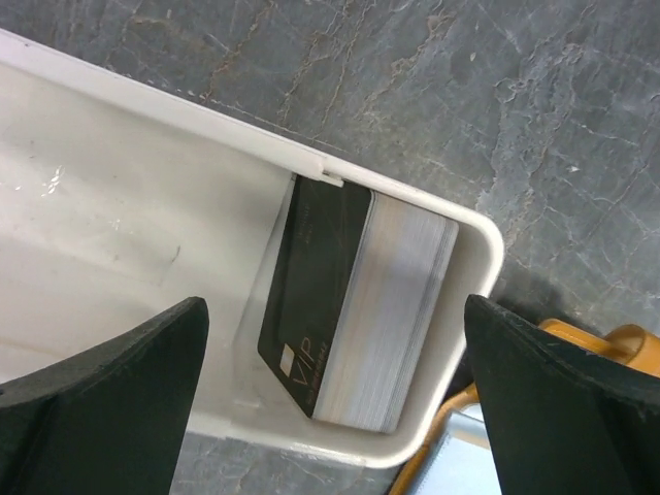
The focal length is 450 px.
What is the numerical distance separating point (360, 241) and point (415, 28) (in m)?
0.102

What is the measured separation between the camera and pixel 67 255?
18.2cm

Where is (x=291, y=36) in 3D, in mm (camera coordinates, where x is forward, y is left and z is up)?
(178, 15, 84)

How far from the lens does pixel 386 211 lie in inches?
5.67

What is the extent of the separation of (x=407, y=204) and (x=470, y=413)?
0.136 meters

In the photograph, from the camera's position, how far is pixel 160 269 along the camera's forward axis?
0.623 ft

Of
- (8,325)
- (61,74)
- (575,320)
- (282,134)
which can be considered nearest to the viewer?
(61,74)

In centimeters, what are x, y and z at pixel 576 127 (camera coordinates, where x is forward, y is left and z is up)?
(20.9, -11.8, 5.7)

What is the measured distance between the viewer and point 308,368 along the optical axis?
164mm

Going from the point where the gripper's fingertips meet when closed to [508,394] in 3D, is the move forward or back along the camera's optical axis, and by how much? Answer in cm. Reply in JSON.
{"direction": "back", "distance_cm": 4.2}

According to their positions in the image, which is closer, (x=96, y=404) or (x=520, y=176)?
(x=96, y=404)

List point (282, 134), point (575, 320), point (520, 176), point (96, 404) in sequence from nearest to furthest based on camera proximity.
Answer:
point (96, 404)
point (282, 134)
point (520, 176)
point (575, 320)

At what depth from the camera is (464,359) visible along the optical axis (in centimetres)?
22.8

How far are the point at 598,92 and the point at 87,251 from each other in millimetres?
239

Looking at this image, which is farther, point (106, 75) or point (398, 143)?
point (398, 143)

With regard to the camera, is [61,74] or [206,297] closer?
[61,74]

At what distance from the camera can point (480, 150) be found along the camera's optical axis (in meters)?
0.203

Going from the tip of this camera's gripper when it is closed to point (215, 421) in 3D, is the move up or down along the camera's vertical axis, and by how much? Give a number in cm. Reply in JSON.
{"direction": "down", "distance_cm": 3.7}

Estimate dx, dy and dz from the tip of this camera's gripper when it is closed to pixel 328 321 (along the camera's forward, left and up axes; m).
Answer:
(0.007, 0.002, -0.007)

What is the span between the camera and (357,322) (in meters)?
0.152

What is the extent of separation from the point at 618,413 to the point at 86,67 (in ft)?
0.445

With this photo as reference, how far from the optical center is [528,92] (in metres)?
0.201

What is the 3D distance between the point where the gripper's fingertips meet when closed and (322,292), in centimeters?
1.4

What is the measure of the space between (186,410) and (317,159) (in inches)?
3.18

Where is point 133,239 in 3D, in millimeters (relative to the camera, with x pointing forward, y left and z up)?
(185, 81, 3)

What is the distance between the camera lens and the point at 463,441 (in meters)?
0.227

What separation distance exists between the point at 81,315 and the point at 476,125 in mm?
188
